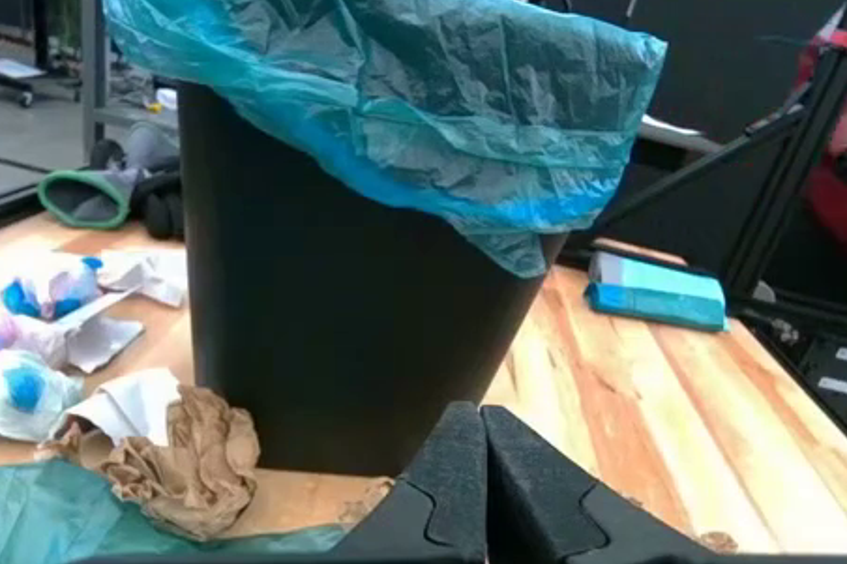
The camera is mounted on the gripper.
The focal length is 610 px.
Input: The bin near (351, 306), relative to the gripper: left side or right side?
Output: From what I can see, left.
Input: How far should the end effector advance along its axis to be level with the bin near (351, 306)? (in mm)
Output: Approximately 113mm.
